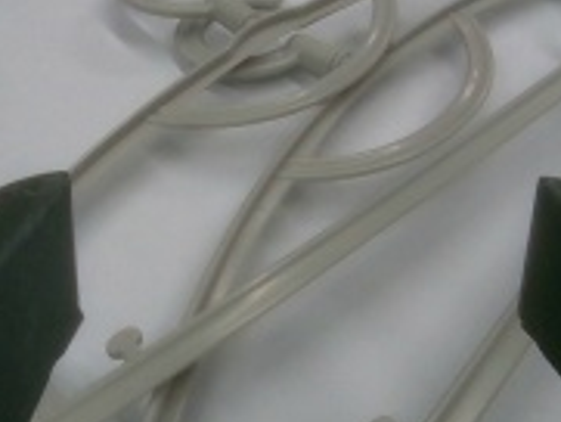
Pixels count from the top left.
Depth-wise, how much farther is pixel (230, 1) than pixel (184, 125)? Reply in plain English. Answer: Seen from the camera, pixel (230, 1) lies further off than pixel (184, 125) by about 4.2 centimetres.
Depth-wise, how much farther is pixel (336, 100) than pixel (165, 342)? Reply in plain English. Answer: Seen from the camera, pixel (336, 100) lies further off than pixel (165, 342) by about 7.9 centimetres.
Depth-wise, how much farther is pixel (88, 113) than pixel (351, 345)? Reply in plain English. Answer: Seen from the camera, pixel (88, 113) lies further off than pixel (351, 345) by about 5.4 centimetres.
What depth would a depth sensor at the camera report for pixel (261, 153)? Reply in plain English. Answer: The z-distance from the camera to pixel (261, 153) is 25.6 centimetres.
